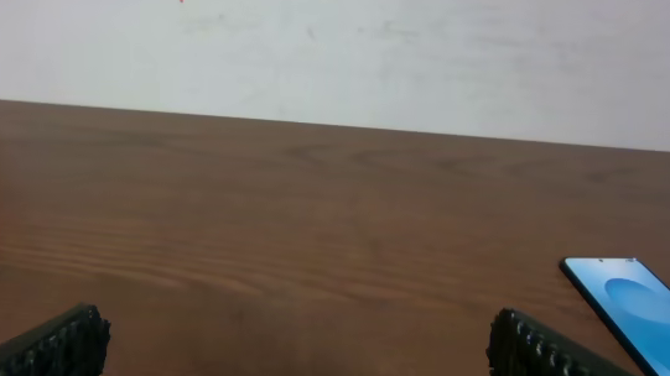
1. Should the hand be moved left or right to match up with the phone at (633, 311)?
Right for the phone at (633, 311).
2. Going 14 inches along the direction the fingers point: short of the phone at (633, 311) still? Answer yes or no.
no
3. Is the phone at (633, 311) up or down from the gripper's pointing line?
The gripper should go down.
